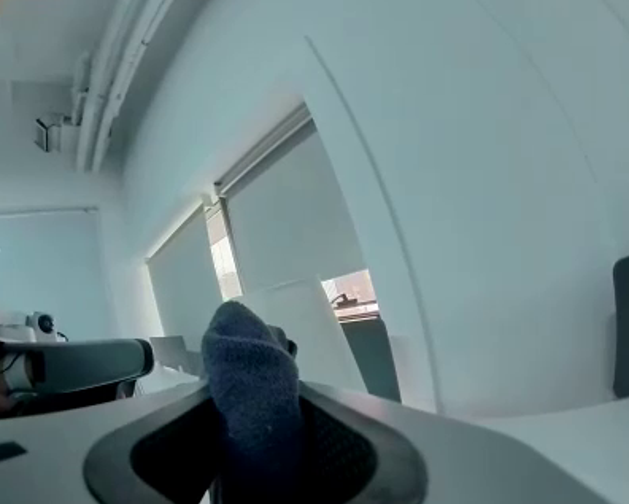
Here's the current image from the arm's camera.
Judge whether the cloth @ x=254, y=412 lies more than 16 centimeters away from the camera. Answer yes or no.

No

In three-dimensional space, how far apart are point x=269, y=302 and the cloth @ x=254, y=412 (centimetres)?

16.4 centimeters

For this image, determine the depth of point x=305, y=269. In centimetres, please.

93.8 centimeters

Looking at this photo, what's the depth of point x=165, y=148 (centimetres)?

122.5 centimeters

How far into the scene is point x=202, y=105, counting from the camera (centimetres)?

97.7 centimeters

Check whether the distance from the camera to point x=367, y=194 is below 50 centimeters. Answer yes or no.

No

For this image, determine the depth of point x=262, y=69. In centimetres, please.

75.1 centimeters

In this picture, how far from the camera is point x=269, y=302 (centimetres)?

22.7 centimeters

